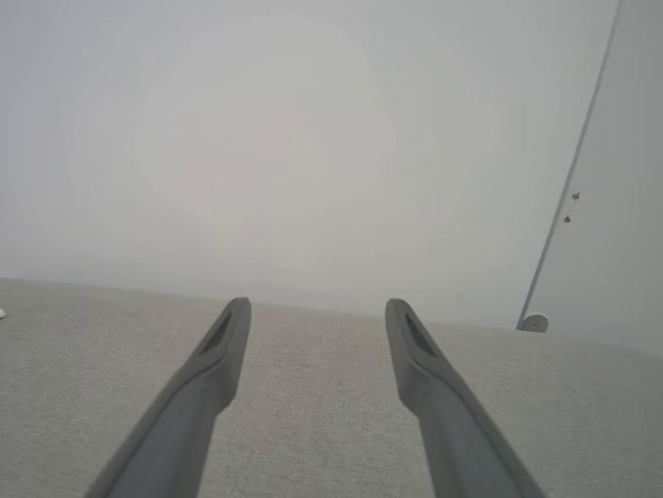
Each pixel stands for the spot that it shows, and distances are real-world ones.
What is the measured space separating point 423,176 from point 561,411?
0.300 m

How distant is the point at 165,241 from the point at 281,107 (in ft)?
0.967

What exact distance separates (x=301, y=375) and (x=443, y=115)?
13.69 inches

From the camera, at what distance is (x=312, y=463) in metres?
0.229

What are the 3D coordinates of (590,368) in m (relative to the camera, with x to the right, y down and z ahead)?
(0.251, 0.116, 0.337)

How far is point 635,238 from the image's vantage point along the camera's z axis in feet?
1.635

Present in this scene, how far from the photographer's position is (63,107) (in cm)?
48.7

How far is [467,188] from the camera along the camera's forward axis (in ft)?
1.522

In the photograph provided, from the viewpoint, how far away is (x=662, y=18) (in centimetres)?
38.5

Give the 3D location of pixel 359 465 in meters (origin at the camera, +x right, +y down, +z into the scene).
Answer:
(0.019, 0.146, 0.230)

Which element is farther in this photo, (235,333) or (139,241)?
(139,241)

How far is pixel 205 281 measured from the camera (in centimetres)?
57.8

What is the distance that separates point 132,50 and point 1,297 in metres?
0.368

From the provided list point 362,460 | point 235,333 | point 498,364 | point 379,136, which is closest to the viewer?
point 235,333

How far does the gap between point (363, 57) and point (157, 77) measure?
0.924 feet

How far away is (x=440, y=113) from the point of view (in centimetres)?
43.0

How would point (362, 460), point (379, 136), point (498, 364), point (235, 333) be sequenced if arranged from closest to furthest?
point (235, 333) < point (362, 460) < point (498, 364) < point (379, 136)

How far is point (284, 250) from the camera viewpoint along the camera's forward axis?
534 mm

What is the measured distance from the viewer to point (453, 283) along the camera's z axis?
0.523m

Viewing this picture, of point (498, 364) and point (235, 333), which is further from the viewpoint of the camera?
point (498, 364)

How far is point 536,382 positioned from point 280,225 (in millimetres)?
368

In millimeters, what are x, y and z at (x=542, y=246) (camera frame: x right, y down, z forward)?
(294, -3, 488)

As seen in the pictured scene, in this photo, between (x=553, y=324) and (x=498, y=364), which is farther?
(x=553, y=324)
